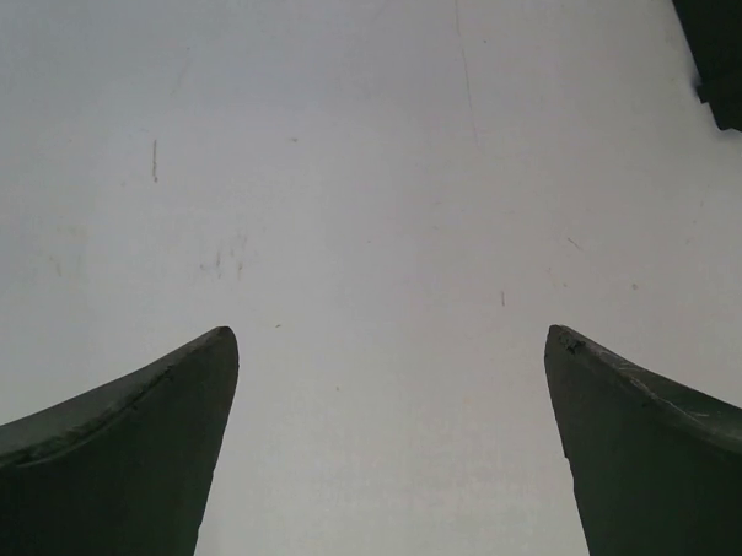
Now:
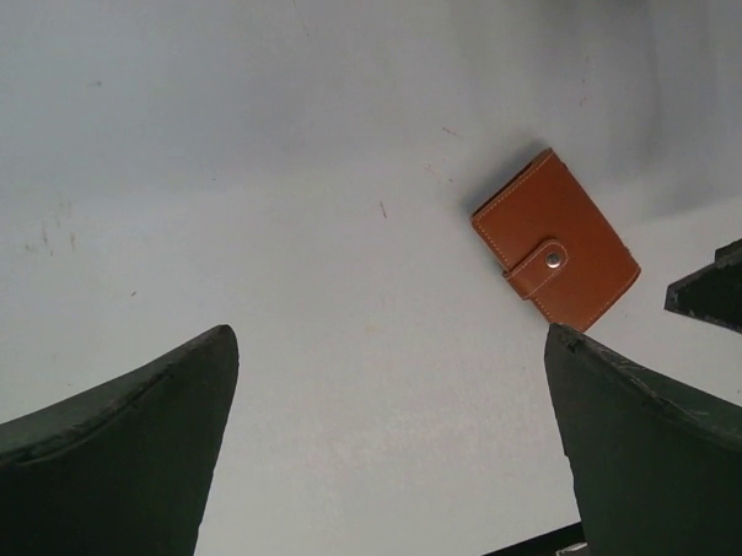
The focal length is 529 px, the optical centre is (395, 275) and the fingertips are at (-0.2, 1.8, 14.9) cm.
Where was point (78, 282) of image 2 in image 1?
[234, 306]
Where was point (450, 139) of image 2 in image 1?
[572, 249]
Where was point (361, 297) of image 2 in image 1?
[466, 371]
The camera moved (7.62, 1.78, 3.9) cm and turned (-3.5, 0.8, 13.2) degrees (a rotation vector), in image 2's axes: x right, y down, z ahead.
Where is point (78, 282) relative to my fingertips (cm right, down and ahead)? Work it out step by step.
In image 1: (234, 306)
Lens distortion: small
With the camera's turn undone = (234, 306) rotated by (3.5, -0.8, -13.2) degrees = (234, 311)
Shift in x = 234 − 78 = 156 px
Pixels from centre = 234 − 395 = -161 px
Depth = (focal length × move right − pixels from centre × move ahead) ÷ shift = (529 × 7.62 − (-161) × 3.9) ÷ 156 = (4030.98 − (-627.9)) ÷ 156 = 4658.88 ÷ 156 = 29.9 cm
Right of the camera ≈ -18.1 cm
Down from the camera ≈ 0.4 cm
From the fingertips = (right, down, depth) − fingertips = (-18.1, 0.4, 29.9) − (-0.2, 1.8, 14.9) = (-17.9, -1.4, 15.0) cm
Between the fingers? no
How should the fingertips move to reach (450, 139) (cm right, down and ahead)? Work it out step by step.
In image 1: (572, 249)
Lens distortion: small
With the camera's turn undone = (572, 249) rotated by (3.5, -0.8, -13.2) degrees = (551, 178)
Shift in x = 551 − 450 = 101 px
Pixels from centre = 551 − 395 = 156 px
Depth = (focal length × move right − pixels from centre × move ahead) ÷ shift = (529 × 7.62 − 156 × 3.9) ÷ 101 = (4030.98 − 608.4) ÷ 101 = 3422.58 ÷ 101 = 33.9 cm
Right of the camera = (x − centre x) × depth ÷ focal length = (450 − 395) × 33.9 ÷ 529 = 3.5 cm
Down from the camera = (y − centre y) × depth ÷ focal length = (139 − 275) × 33.9 ÷ 529 = -8.7 cm
From the fingertips = (right, down, depth) − fingertips = (3.5, -8.7, 33.9) − (-0.2, 1.8, 14.9) = (3.7, -10.5, 19.0) cm
Between the fingers? no
